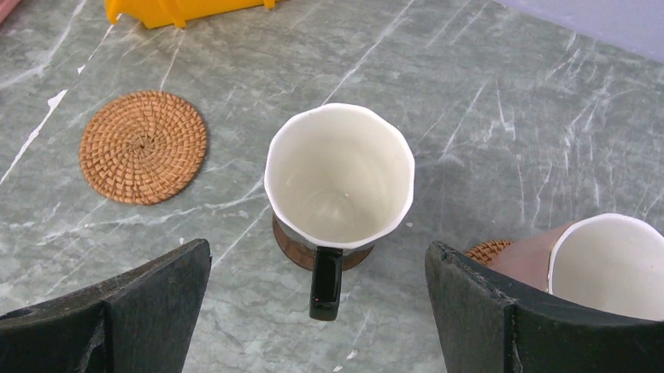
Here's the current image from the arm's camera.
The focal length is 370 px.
Operator: In the photo, does the bare woven coaster at (144, 134) lie right or left of the dark brown round coaster at (301, 259)?
Robot: left
Operator: is the white cup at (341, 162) left or right of the bare woven coaster at (144, 134) in this picture?
Robot: right
Operator: In the direction the gripper is pointing, would moving 4 cm take the fingertips beyond the dark brown round coaster at (301, 259)? Reply YES or NO.
Robot: NO
Operator: To put the bare woven coaster at (144, 134) at the dark brown round coaster at (301, 259), which way in the frame must it move? Answer with up or down.
Robot: down
Operator: In screen terms, is the white cup up or down from the dark brown round coaster at (301, 259)?
Robot: up
